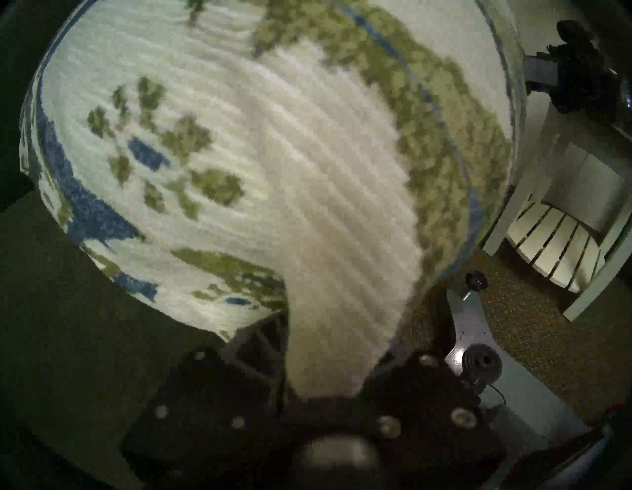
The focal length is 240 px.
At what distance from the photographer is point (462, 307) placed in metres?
0.61

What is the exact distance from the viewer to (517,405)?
1.394 ft

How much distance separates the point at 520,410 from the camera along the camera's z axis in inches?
16.40

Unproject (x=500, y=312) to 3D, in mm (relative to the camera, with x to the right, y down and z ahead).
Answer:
(591, 212, 695)

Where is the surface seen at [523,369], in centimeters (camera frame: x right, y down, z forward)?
(49.9, 29.7, 47.7)

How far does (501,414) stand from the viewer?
359 mm

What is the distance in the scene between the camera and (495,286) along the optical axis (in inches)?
29.93

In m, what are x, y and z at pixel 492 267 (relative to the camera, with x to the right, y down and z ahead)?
(0.650, 0.079, 0.818)

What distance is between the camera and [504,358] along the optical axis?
502mm

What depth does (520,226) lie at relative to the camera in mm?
805

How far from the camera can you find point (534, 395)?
0.43m

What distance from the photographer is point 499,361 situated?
489 mm

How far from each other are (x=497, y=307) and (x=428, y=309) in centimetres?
24.2

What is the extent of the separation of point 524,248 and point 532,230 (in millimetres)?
137
